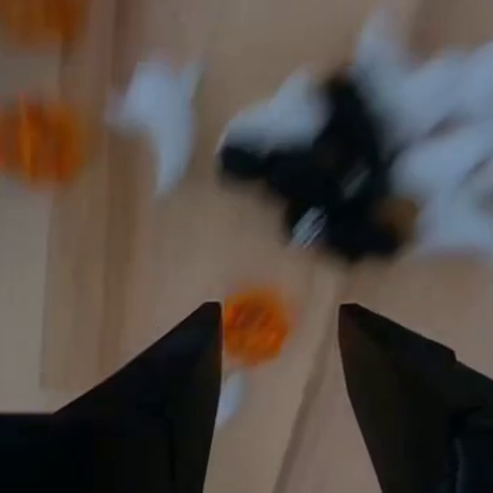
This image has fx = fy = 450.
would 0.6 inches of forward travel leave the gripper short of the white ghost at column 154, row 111 Yes
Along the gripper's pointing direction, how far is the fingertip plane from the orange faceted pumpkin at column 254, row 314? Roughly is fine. 1 inch
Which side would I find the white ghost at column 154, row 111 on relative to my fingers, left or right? Left
